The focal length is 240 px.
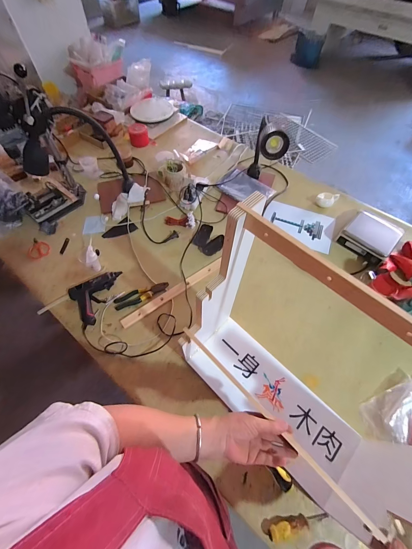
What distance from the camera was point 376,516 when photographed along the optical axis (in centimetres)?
42.6

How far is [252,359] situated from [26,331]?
141.4 centimetres

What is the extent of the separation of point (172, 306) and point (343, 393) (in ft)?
1.925

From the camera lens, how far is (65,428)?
10.96 inches

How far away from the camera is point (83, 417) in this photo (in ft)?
1.020

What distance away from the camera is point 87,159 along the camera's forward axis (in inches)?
42.30

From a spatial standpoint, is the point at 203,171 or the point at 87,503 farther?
the point at 203,171

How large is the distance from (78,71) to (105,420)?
1.714m

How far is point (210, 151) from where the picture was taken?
1.243 meters

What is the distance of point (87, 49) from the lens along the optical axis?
4.507 ft

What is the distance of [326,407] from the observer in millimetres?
661

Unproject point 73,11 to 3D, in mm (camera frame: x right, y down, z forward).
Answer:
(-694, -1375, 1253)

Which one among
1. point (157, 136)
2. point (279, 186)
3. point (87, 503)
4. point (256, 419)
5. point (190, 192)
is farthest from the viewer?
point (157, 136)

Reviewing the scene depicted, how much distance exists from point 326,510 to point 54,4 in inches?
87.62

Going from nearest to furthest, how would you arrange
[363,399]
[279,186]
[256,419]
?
1. [256,419]
2. [363,399]
3. [279,186]

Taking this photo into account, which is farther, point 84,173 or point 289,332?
point 84,173

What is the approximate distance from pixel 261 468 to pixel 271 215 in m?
0.883

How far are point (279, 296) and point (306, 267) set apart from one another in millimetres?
581

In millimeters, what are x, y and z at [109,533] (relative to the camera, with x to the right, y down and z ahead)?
(-73, 196, 181)

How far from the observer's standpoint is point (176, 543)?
209 millimetres

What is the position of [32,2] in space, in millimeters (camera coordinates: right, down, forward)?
(-809, -1272, 1118)

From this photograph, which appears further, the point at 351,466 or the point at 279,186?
the point at 279,186

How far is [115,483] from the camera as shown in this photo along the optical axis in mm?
217
